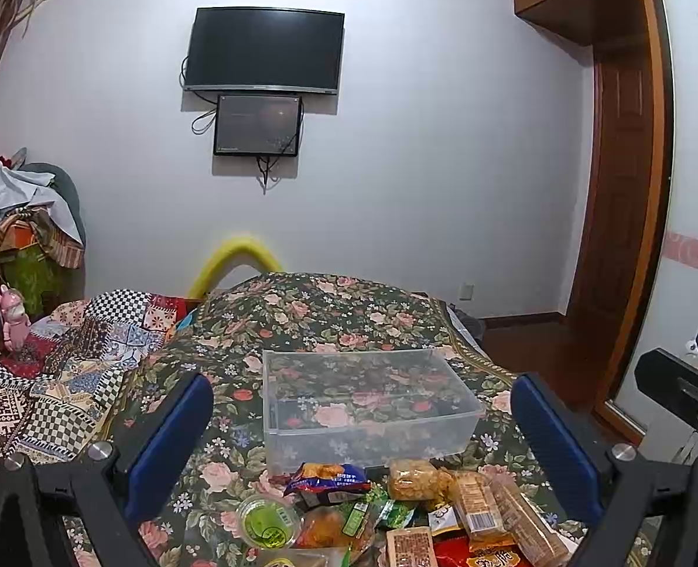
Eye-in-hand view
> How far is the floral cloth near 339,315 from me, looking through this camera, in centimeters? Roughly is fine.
That's 89 centimeters.
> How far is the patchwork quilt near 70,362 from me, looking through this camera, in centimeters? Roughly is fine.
That's 74 centimeters.
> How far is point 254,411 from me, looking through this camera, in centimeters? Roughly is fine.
That's 46 centimeters.
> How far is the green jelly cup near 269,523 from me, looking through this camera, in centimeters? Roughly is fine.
That's 26 centimeters.
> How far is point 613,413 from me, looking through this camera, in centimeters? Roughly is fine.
That's 117 centimeters.
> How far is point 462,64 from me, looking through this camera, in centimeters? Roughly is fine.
That's 164 centimeters.
